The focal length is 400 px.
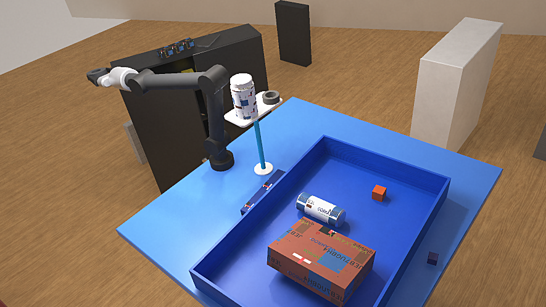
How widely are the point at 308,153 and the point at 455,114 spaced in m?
1.33

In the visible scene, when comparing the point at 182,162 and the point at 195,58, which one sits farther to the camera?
the point at 182,162

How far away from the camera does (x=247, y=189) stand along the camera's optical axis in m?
1.23

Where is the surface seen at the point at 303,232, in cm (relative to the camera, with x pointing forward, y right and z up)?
(99.0, 7.5, -19.6)

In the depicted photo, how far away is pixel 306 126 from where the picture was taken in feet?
4.76

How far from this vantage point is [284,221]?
111.6 cm

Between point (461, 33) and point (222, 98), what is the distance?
173.3 centimetres

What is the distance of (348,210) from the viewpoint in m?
1.12

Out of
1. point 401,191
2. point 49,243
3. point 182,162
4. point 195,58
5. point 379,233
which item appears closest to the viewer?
point 379,233

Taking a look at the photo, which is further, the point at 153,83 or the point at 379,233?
the point at 153,83

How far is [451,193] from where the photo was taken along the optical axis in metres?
1.13

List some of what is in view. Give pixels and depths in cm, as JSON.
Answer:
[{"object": "box", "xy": [321, 260], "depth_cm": 90.7}, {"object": "can", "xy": [321, 209], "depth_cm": 107.0}, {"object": "block", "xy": [432, 258], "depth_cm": 95.3}, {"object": "jar", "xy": [244, 96], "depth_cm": 104.6}]

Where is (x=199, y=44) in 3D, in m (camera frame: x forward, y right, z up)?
(1.990, -0.365, 0.541)

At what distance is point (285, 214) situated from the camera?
113.3 cm

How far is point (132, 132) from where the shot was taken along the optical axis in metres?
2.66

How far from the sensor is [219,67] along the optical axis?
3.612 feet

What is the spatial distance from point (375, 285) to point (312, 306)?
0.16 m

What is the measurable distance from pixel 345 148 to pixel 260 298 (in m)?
0.53
